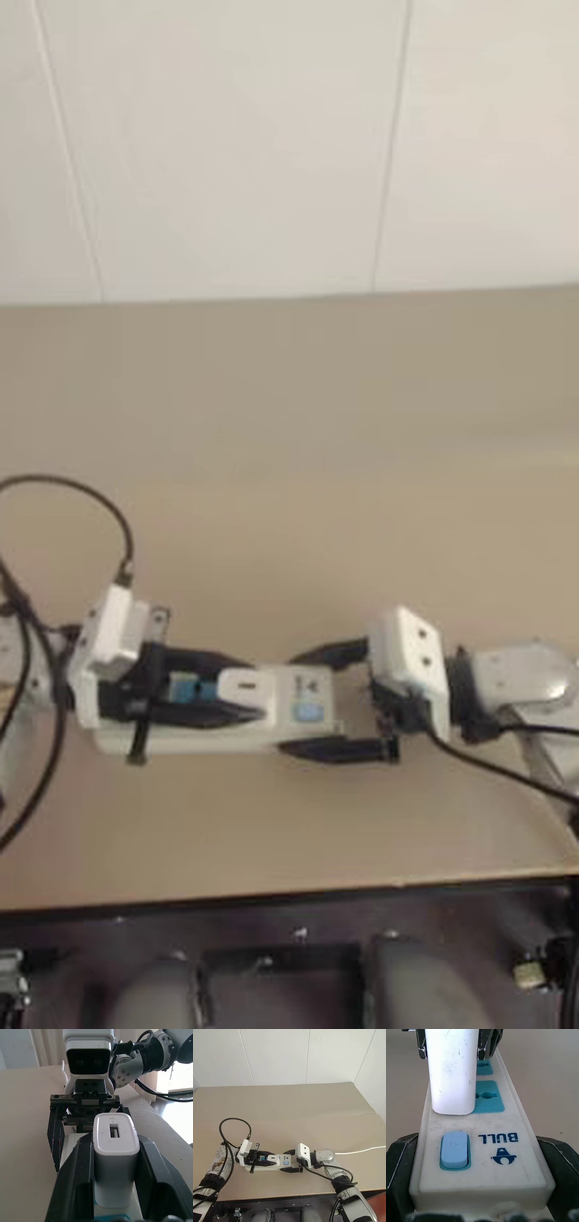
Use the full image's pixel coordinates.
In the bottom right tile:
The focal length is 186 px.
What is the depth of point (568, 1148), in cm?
7.2
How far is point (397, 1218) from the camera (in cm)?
6.3
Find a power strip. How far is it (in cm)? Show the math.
Position in the image: (500, 1150)
Edge pixels: (411, 1177), (531, 1126)
Apparent size = √((531 - 411)² + (1177 - 1126)²) = 130 px
Real size ≈ 5.9 cm
Distance from the camera = focal length · real size / apparent size = 186 · 5.9 / 130 = 8.4 cm
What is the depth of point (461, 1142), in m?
0.078
